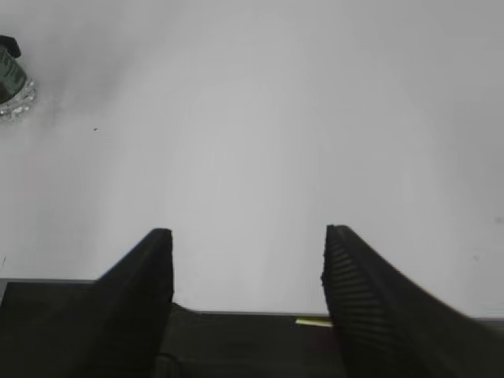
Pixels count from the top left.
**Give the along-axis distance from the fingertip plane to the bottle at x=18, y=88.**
Something like 30.2cm.

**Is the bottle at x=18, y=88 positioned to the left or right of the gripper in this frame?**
That's left.

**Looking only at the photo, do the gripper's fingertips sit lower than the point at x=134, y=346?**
No.

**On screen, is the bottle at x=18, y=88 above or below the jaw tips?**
In the photo, the bottle at x=18, y=88 is above the jaw tips.

